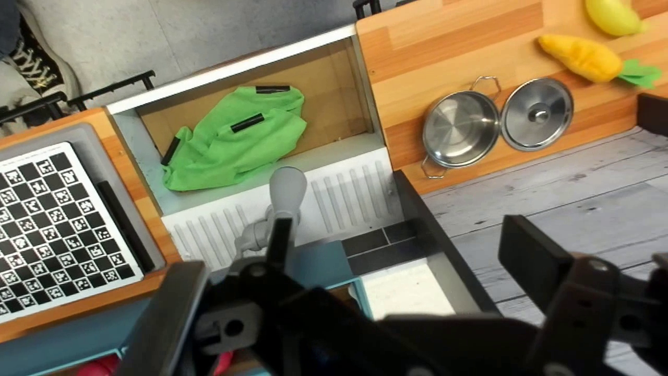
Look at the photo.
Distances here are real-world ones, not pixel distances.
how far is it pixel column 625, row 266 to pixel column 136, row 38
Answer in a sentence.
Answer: The straight-line distance between pixel column 625, row 266 and pixel column 136, row 38 is 1063mm.
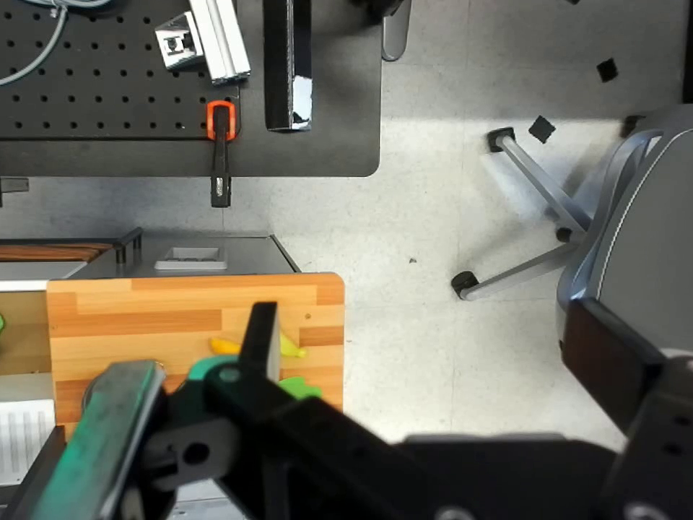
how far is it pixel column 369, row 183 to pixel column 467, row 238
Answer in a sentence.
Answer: The straight-line distance between pixel column 369, row 183 and pixel column 467, row 238 is 293mm.
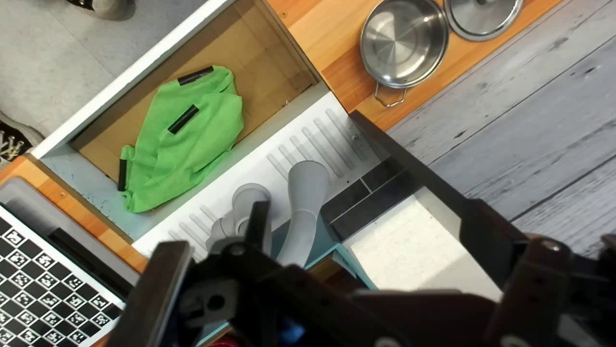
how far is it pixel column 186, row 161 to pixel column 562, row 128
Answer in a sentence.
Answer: The straight-line distance between pixel column 186, row 161 and pixel column 562, row 128 is 399mm.
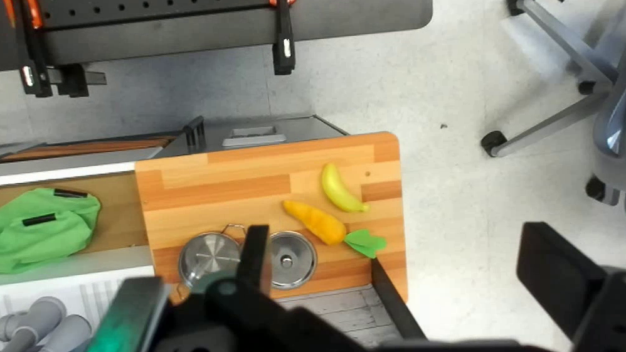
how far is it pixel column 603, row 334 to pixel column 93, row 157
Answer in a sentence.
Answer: The straight-line distance between pixel column 603, row 334 and pixel column 93, row 157 is 816mm.
